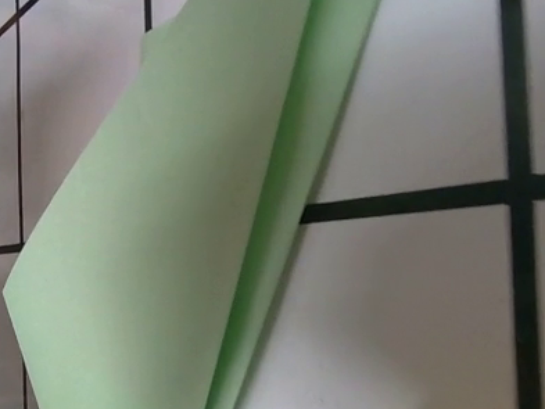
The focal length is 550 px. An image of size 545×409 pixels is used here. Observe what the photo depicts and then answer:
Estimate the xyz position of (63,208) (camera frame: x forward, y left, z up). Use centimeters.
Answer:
(12.7, 5.0, -0.1)

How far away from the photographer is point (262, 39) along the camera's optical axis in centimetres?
11.4

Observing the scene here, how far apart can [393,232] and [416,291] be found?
0.012 meters

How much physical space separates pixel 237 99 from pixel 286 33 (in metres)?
0.016

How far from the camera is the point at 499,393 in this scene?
8.7 cm

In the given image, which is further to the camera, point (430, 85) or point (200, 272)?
point (200, 272)

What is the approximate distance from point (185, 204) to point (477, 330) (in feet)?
0.209

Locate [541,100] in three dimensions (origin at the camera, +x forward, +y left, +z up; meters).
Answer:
(0.086, -0.040, 0.015)

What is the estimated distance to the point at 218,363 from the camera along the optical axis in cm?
12.7

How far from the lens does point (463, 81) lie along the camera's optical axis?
3.73 inches

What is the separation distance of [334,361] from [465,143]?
0.157ft

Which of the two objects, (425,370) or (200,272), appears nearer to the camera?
(425,370)

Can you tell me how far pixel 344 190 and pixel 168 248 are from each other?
0.041 m

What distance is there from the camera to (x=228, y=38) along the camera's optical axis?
11.5 centimetres

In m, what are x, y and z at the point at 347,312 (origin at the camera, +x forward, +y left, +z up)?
(0.108, -0.015, -0.021)

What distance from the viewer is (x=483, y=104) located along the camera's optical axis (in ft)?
0.303

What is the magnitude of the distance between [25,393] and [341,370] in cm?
16.7

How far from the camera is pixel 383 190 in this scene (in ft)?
0.342

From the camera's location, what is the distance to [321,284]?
11.3 cm

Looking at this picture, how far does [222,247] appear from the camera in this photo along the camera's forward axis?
0.119 metres
